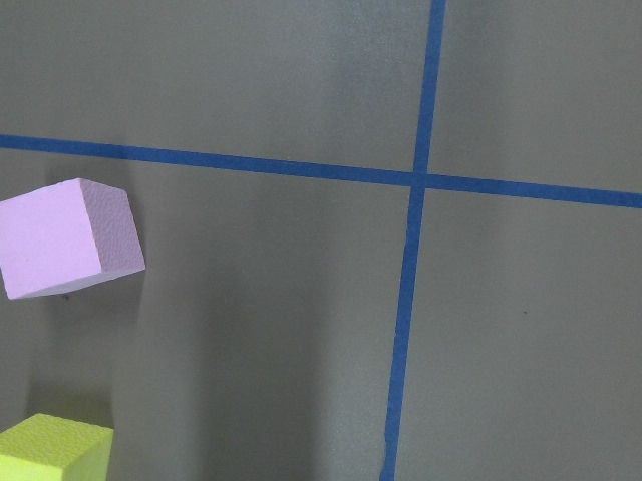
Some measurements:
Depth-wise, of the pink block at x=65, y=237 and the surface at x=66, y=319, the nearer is the pink block at x=65, y=237.
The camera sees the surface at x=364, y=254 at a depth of 0.33m.
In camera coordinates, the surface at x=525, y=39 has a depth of 0.32m.
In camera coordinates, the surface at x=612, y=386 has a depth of 0.32m.
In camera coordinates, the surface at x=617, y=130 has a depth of 0.32m.
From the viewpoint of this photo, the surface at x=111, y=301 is 0.34m away.
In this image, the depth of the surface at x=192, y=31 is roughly 0.34m.
